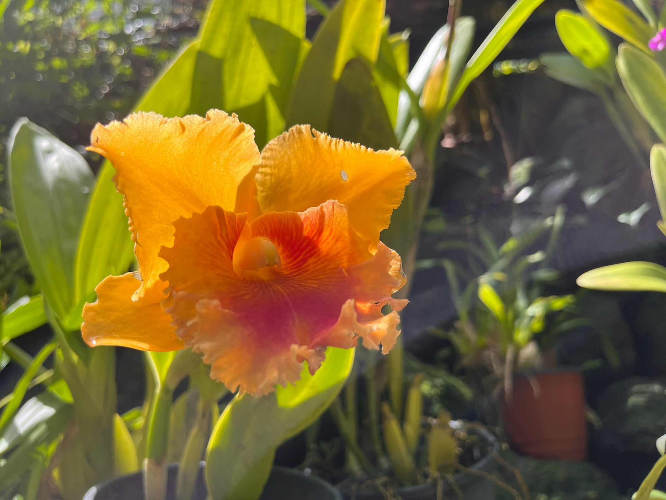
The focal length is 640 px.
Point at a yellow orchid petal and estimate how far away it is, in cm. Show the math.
Pixel: (174, 172)
Endpoints: (130, 229), (226, 114)
Apparent size = √((226 − 130)² + (229 − 114)²) = 150 px
Real size ≈ 6.3 cm
Depth = focal length × real size ÷ apparent size = 640 × 6.3 ÷ 150 = 26.9 cm
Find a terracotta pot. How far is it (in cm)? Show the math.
Pixel: (547, 415)
Endpoints: (537, 372), (557, 458)
Apparent size = √((557 − 537)² + (458 − 372)²) = 88 px
Real size ≈ 10.2 cm
Depth = focal length × real size ÷ apparent size = 640 × 10.2 ÷ 88 = 74.2 cm
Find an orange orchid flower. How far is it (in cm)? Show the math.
Pixel: (250, 246)
Endpoints: (130, 227), (401, 272)
Apparent size = √((401 − 130)² + (272 − 227)²) = 275 px
Real size ≈ 11.7 cm
Depth = focal length × real size ÷ apparent size = 640 × 11.7 ÷ 275 = 27.2 cm
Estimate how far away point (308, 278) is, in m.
0.28
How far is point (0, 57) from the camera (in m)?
0.75
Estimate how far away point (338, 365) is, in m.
0.34
